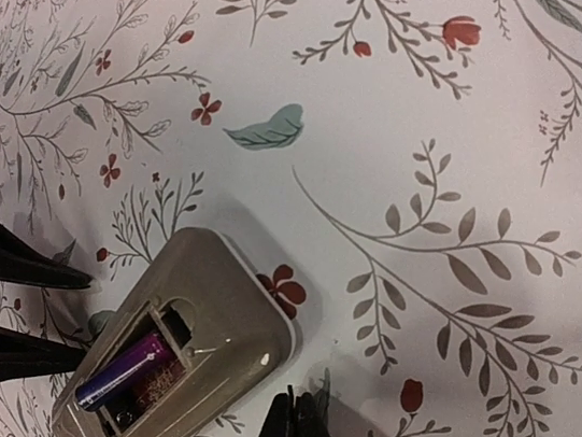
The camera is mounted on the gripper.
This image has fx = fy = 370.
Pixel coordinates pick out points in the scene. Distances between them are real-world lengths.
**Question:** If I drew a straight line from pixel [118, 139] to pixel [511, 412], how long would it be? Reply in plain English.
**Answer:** The distance of pixel [118, 139] from pixel [511, 412] is about 17.1cm.

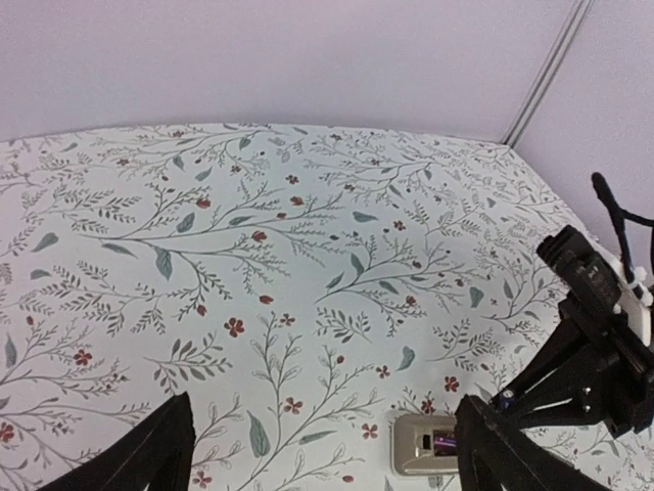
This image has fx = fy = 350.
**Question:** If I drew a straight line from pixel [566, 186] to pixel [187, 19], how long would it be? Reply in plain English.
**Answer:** The distance of pixel [566, 186] from pixel [187, 19] is about 82.8cm.

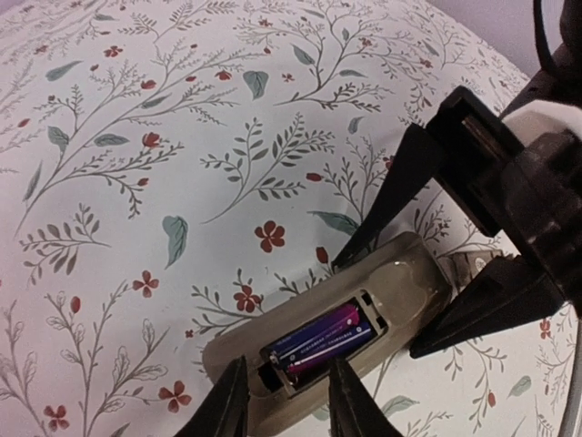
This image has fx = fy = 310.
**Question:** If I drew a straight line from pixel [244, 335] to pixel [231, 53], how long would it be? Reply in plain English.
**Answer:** The distance of pixel [244, 335] from pixel [231, 53] is about 21.1cm.

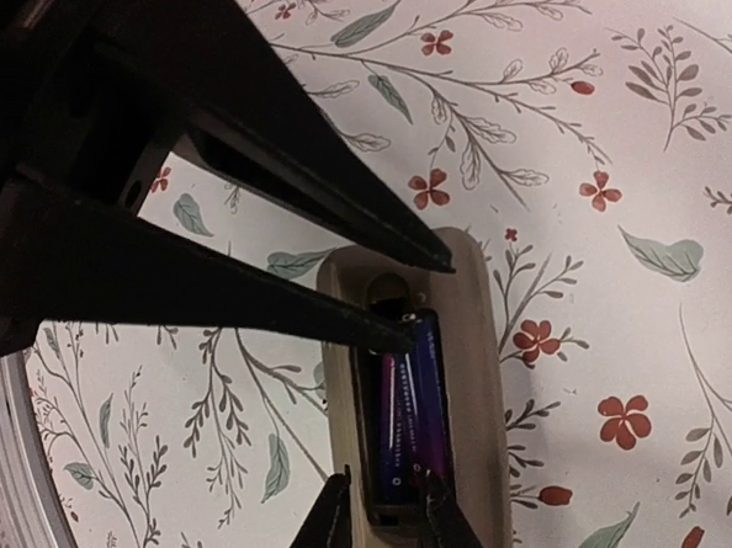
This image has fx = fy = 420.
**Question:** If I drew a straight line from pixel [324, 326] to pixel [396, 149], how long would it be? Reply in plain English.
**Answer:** The distance of pixel [324, 326] from pixel [396, 149] is about 8.7cm.

